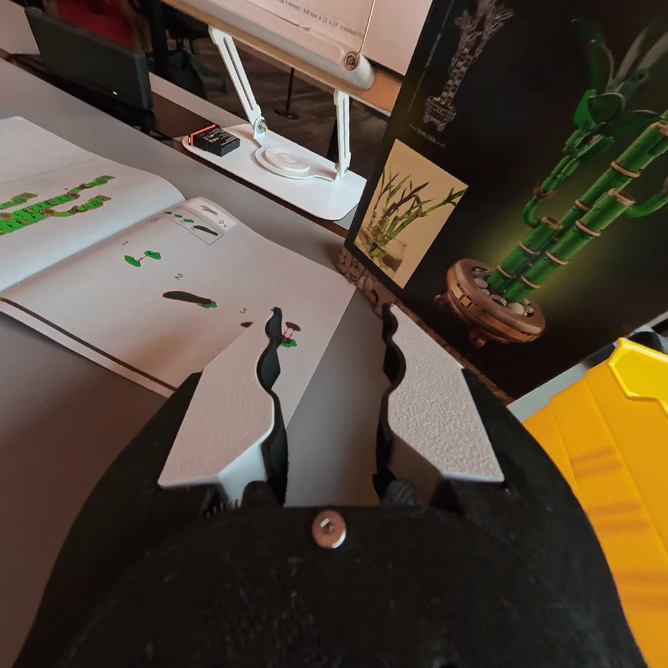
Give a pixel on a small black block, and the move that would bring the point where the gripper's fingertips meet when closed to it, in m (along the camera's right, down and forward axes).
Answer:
(213,139), offset (-0.148, -0.228, 0.194)

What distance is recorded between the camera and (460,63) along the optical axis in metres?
0.15

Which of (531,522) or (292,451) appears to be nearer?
(531,522)

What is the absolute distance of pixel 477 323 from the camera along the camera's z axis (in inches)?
7.73

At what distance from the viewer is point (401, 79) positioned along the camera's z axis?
223 millimetres

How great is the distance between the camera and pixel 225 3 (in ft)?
0.73

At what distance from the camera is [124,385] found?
0.16 m

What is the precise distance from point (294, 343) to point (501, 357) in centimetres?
14.7

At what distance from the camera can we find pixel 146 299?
0.643ft

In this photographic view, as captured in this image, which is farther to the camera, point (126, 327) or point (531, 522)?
point (126, 327)

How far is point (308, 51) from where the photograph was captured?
221mm

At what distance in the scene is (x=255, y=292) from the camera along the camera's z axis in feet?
0.76

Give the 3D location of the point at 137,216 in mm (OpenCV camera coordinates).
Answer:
(-169, -101, 241)

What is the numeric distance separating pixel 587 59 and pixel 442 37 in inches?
2.94

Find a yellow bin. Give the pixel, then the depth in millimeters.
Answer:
(614, 470), 126 millimeters

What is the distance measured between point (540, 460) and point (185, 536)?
76mm

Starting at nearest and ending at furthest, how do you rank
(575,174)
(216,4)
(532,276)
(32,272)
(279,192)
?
(575,174) → (532,276) → (32,272) → (216,4) → (279,192)

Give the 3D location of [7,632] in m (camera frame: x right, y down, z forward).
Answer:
(-0.115, 0.105, 0.098)

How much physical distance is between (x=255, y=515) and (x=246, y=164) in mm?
403

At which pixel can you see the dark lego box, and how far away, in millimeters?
[524,181], 150 millimeters
